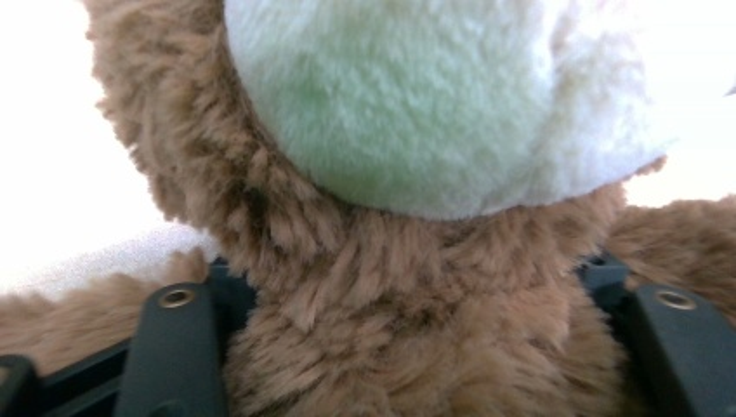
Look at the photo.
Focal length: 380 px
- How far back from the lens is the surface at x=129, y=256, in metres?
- I'd estimate 0.116 m.
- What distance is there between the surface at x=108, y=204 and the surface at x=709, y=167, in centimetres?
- About 25.3 cm.
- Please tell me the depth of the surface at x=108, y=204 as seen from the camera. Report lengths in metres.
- Its depth is about 0.128 m.
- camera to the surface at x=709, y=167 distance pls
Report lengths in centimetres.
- It's roughly 17.5 cm from the lens.
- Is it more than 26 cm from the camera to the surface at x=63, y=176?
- no
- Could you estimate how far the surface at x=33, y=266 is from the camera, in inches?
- The surface at x=33, y=266 sits about 4.6 in away.
